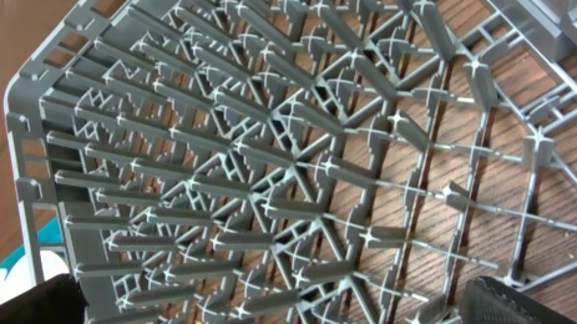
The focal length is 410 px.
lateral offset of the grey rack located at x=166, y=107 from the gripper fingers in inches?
4.9 inches left
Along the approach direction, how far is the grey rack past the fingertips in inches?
~14.6 inches
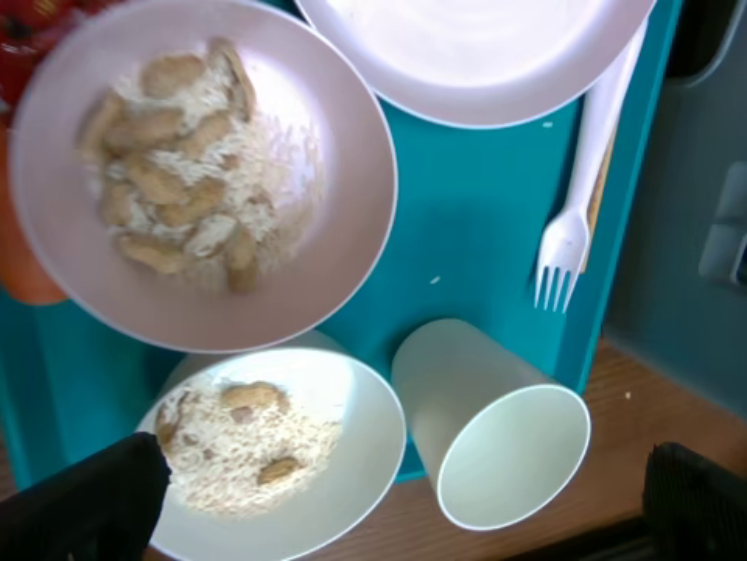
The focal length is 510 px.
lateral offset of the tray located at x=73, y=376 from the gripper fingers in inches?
5.7 inches left
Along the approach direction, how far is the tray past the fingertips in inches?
~4.2 inches
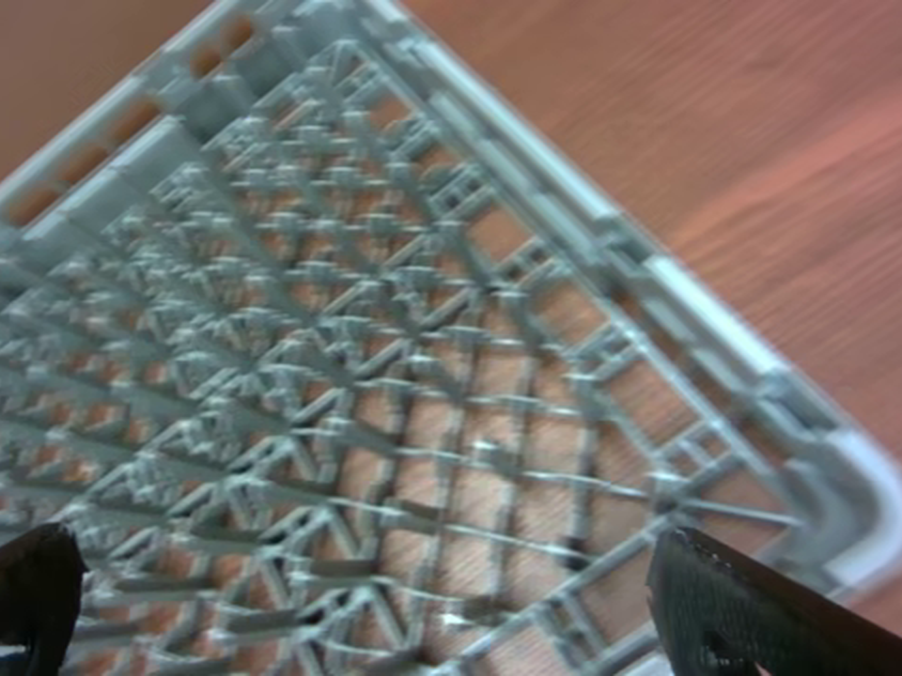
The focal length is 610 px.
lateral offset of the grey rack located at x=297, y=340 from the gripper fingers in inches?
1.8 inches left
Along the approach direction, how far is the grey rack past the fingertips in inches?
~11.8 inches
